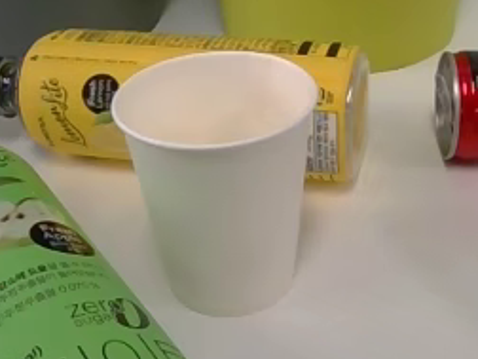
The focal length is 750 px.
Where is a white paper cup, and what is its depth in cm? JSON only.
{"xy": [222, 164], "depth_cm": 23.5}
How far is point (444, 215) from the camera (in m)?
0.33
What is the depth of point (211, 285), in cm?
27.5
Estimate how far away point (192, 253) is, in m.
0.27
